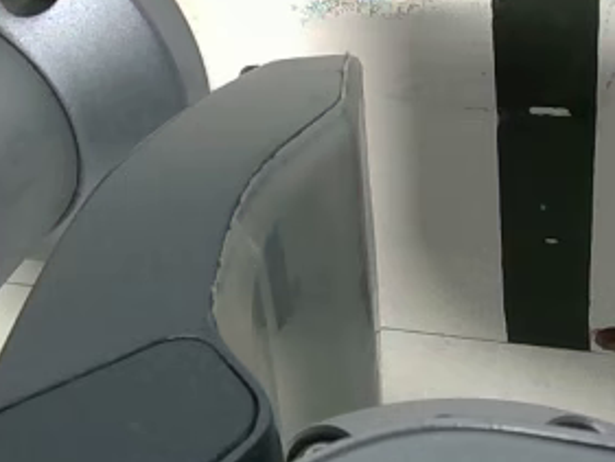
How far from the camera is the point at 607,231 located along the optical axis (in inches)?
7.28

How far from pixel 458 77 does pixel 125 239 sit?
102 mm

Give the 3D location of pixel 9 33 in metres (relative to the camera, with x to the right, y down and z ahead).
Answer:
(-0.059, -0.040, 0.170)

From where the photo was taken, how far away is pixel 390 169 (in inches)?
7.57

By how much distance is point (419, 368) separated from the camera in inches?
9.15

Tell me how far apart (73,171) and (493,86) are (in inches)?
3.59

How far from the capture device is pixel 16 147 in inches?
6.63

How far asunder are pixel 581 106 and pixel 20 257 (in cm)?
11.9

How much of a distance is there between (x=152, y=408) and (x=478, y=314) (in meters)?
0.151

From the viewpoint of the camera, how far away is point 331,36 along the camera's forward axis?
0.174 m

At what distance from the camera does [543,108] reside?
0.170 meters

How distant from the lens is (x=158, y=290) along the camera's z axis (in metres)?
0.082

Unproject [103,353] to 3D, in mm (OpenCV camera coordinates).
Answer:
(-18, 10, 77)

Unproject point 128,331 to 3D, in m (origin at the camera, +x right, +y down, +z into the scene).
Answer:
(-0.016, 0.009, 0.079)

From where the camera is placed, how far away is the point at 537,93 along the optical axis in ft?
0.552

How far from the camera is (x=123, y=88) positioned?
0.180 m
